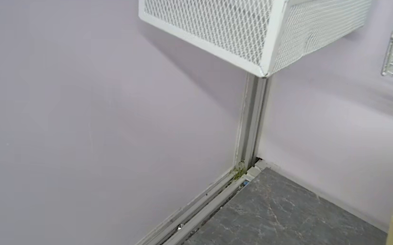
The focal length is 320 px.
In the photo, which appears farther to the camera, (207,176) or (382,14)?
(207,176)

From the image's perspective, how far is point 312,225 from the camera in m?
0.497

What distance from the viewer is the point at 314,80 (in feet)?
1.736

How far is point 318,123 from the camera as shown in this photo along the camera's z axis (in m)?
0.546

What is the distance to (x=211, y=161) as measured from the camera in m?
0.575

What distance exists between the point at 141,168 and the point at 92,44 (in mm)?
176

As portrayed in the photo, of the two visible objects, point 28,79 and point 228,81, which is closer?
point 28,79

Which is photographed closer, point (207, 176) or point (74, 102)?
point (74, 102)

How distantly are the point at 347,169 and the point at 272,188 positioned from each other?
0.437 feet

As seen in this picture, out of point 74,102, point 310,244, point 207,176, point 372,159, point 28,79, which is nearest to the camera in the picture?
point 28,79

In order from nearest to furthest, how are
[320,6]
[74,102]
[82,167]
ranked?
1. [320,6]
2. [74,102]
3. [82,167]

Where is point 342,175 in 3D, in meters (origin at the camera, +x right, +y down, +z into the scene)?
(0.261, 0.088, 0.541)

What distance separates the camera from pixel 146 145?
0.441 metres

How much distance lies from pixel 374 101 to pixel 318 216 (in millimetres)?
195

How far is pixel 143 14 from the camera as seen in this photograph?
31.2 cm

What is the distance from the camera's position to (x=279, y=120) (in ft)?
1.967

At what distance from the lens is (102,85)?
35.7cm

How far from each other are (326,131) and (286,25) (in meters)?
0.357

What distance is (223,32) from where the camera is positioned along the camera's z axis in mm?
257

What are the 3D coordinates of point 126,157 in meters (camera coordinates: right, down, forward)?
(-0.084, 0.042, 0.420)

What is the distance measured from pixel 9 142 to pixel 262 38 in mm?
234

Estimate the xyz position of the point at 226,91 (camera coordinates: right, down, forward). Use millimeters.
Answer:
(54, -48, 541)

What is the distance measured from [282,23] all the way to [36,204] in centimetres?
29.0
